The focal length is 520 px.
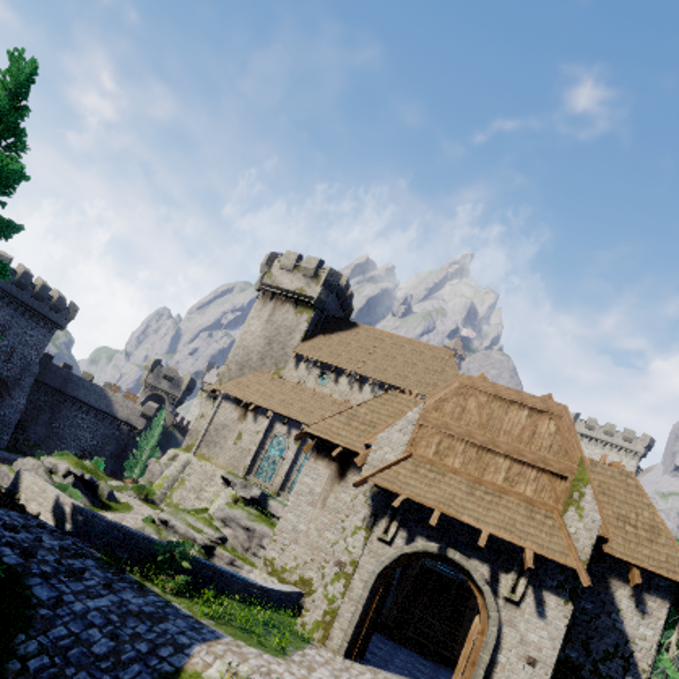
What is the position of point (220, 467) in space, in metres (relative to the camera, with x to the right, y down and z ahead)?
(-9.41, 10.12, 39.07)

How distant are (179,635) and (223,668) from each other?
1176 mm

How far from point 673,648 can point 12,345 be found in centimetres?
5694

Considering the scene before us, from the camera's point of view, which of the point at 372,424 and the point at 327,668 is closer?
the point at 327,668

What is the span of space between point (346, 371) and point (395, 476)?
2830 centimetres

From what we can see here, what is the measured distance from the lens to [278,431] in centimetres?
3942

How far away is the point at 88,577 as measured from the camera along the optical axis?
10.3 meters

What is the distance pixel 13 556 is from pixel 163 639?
3574 mm

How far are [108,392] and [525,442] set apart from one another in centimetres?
5594

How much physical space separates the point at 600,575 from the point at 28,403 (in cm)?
5916

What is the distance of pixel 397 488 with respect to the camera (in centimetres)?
1492

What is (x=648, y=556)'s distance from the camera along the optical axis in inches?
637

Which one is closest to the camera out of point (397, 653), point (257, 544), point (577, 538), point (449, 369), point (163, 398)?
point (577, 538)

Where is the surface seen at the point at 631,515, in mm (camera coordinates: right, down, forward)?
(9201, 5752, 17348)

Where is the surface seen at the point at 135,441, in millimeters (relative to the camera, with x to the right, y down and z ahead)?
(-25004, 12597, 60159)

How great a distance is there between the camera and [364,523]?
15321mm

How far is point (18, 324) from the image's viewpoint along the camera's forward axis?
5053 centimetres

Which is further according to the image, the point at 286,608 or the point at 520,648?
the point at 286,608

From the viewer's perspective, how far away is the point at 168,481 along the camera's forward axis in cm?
3802

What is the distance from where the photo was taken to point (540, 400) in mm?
15962

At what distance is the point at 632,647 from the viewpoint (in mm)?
15454

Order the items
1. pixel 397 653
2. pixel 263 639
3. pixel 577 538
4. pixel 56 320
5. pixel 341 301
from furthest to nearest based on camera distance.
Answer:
pixel 56 320
pixel 341 301
pixel 397 653
pixel 577 538
pixel 263 639
